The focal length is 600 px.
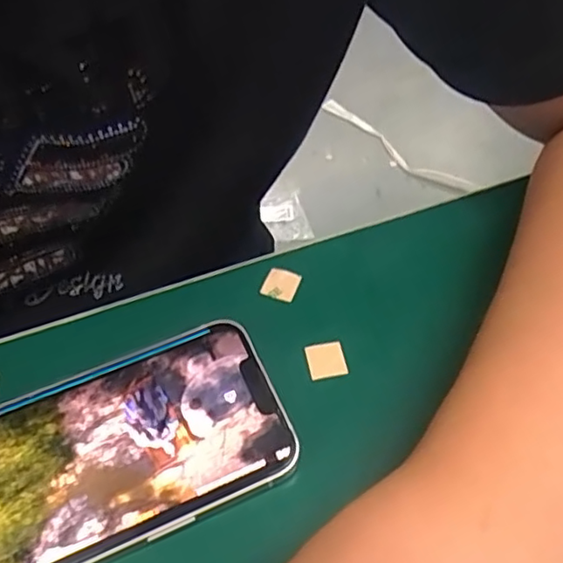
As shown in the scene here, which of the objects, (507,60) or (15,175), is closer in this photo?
(507,60)

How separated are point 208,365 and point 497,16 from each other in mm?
165

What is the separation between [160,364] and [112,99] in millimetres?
102

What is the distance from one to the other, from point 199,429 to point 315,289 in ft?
0.278

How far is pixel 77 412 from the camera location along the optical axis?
0.750ft

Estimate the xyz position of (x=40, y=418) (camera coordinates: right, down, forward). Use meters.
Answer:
(-0.092, 0.052, 0.228)

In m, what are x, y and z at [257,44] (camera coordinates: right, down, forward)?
(-0.009, -0.084, 0.213)

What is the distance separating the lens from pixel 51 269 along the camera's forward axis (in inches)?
11.42

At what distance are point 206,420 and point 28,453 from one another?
0.216 feet

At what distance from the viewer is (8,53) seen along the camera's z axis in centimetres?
19.1

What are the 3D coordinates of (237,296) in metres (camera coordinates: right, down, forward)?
(-0.020, 0.007, 0.274)

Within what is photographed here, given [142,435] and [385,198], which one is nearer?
[142,435]

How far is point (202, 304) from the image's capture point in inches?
10.91

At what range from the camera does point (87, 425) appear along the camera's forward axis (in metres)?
0.226

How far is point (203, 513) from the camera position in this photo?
0.207 meters

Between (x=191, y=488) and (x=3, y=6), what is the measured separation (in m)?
0.166

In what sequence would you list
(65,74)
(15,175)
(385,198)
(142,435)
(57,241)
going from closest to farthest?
(65,74) → (142,435) → (15,175) → (57,241) → (385,198)

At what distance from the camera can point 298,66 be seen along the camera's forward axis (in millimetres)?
224

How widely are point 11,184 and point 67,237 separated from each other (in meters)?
0.037

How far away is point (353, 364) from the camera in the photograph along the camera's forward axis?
0.249m

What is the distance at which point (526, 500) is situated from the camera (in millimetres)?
158

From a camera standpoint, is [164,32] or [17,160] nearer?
[164,32]

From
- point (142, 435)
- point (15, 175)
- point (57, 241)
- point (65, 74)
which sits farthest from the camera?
point (57, 241)
